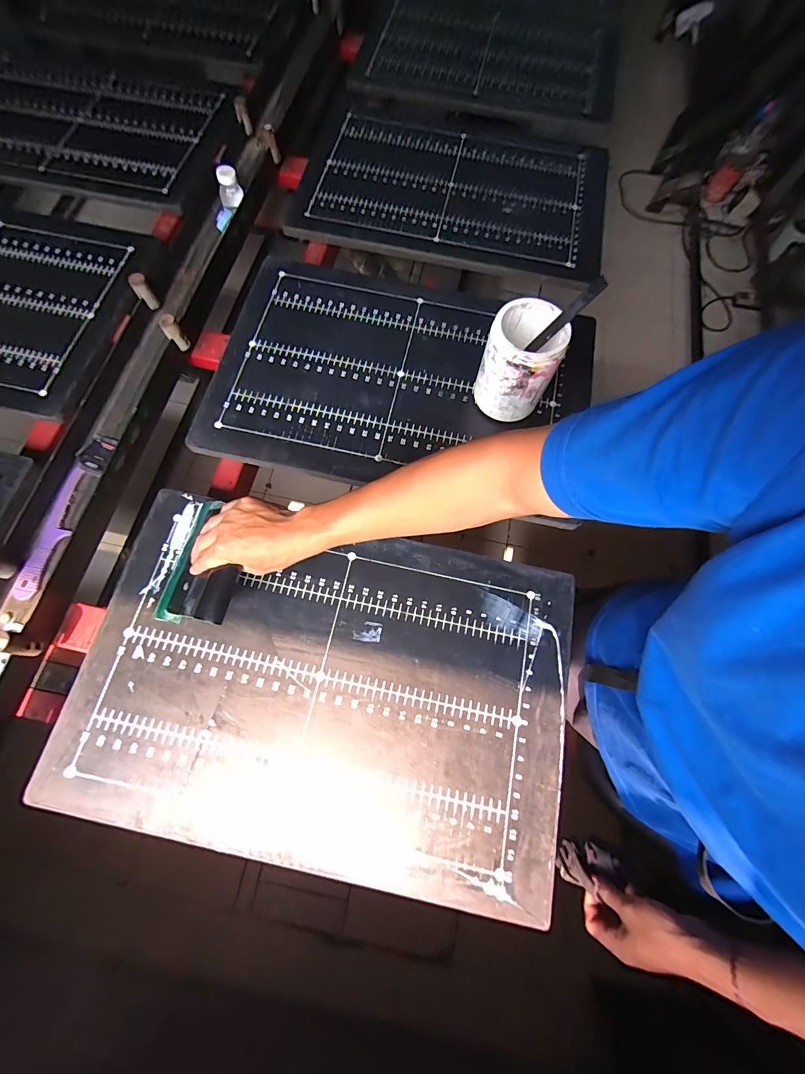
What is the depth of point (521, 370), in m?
0.528
